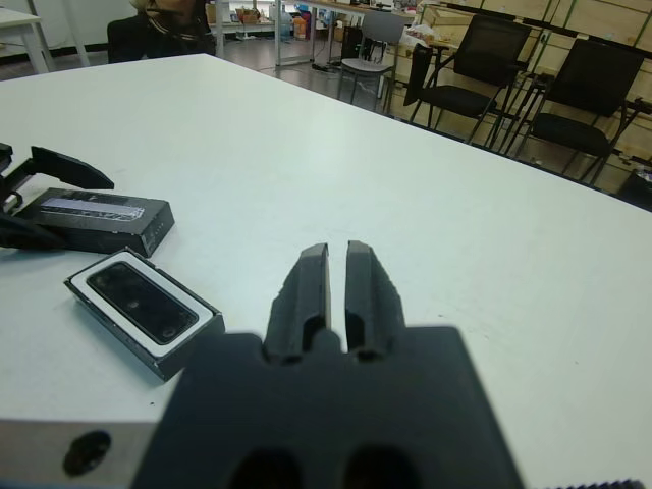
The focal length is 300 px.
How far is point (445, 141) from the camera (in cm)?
57.2
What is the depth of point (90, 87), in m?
0.570
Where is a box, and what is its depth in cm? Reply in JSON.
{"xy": [143, 306], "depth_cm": 20.5}
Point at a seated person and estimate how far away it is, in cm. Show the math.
Location: (164, 25)
Opposite edges: (106, 33), (207, 24)
Apparent size = √((207 − 106)² + (33 − 24)²) = 101 px
Real size ≈ 59.5 cm
Depth = focal length × real size ÷ apparent size = 300 × 59.5 ÷ 101 = 176.7 cm
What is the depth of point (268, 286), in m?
0.255
